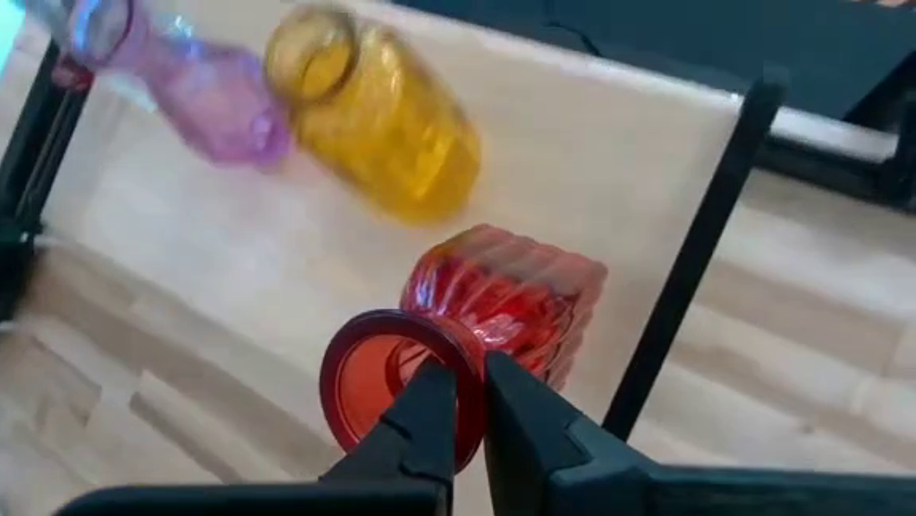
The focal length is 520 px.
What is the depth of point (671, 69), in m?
0.719
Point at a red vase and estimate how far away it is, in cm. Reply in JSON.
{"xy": [500, 292], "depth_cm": 13.3}
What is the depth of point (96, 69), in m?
0.205
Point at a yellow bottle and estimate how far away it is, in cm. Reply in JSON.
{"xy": [380, 121], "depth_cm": 18.4}
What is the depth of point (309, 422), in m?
0.439
